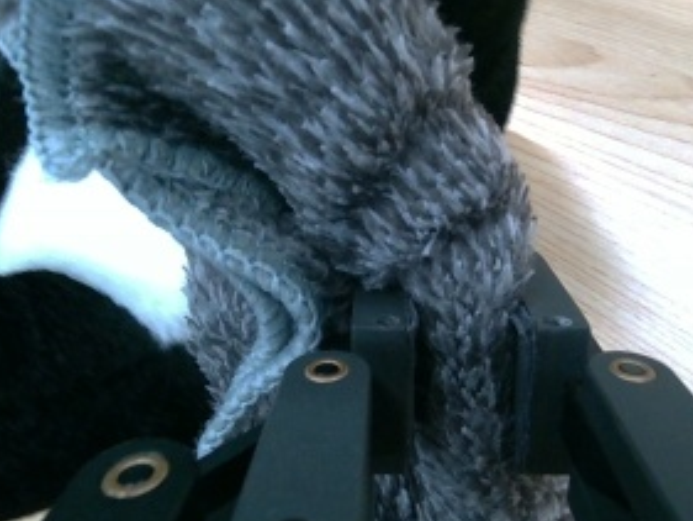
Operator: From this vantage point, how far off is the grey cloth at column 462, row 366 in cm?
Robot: 7.7cm
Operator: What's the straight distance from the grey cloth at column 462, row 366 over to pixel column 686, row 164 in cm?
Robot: 11.4cm
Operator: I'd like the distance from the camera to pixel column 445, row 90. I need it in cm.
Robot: 7.7cm
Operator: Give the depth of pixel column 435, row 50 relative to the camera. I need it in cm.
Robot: 7.6cm
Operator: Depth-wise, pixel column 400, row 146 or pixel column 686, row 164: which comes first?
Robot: Pixel column 400, row 146
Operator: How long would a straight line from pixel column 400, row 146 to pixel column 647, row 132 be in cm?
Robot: 11.6cm
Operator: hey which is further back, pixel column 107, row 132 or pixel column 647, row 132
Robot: Pixel column 647, row 132
